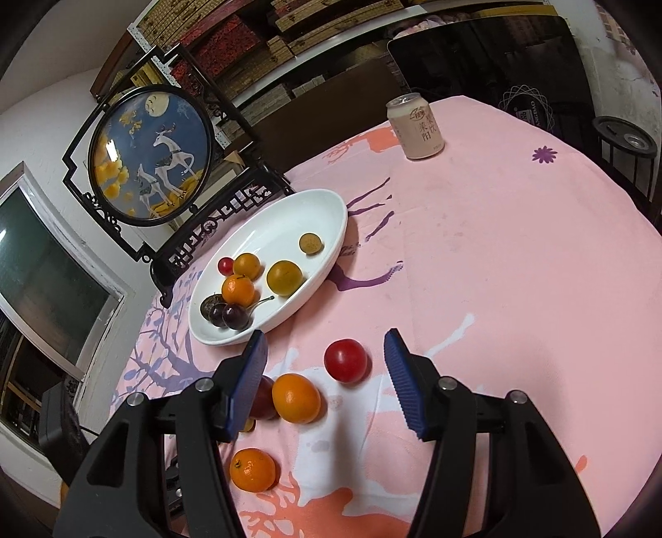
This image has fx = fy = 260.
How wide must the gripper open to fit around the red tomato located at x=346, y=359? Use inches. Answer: Just about 1.2 in.
